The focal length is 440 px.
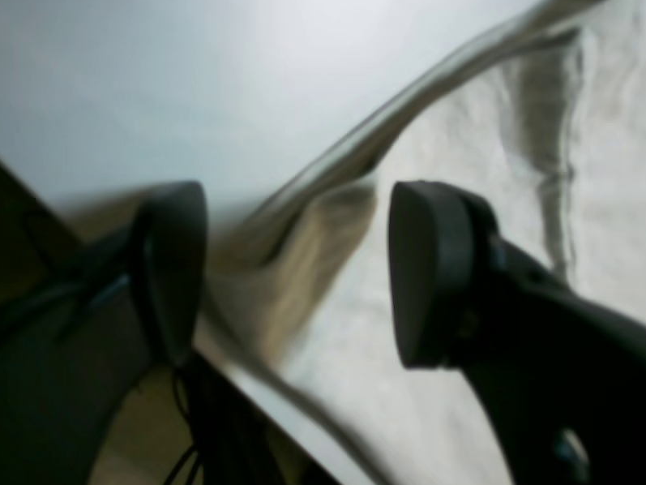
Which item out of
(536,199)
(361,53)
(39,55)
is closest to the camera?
(39,55)

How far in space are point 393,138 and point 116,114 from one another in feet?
0.27

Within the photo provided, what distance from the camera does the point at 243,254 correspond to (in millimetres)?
136

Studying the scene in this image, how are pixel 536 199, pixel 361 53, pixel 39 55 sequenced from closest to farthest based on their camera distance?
pixel 39 55, pixel 361 53, pixel 536 199

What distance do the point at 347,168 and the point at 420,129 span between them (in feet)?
0.10

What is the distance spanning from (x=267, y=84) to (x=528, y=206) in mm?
112

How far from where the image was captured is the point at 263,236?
137 millimetres

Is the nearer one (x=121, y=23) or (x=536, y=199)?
(x=121, y=23)

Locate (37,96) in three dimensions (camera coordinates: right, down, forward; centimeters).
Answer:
(-6.5, -3.3, 9.7)

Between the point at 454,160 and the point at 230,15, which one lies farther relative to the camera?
the point at 454,160

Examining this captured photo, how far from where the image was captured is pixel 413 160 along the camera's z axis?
0.500 ft

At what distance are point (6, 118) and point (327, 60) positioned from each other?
0.268 ft

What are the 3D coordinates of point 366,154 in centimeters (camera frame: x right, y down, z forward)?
(1.4, -2.8, 14.2)

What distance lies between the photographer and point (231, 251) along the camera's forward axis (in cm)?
13.5

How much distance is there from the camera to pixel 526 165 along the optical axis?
0.17 m

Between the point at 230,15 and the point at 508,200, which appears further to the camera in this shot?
the point at 508,200

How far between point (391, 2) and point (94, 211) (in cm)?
10.1

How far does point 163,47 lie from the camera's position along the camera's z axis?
10.4 centimetres

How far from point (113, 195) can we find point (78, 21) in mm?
41

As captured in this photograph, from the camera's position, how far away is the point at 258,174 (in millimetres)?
128

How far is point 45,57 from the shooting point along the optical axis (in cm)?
9.4

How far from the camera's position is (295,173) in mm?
134

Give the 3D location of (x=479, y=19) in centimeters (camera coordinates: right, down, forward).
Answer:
(5.0, -7.1, 14.2)
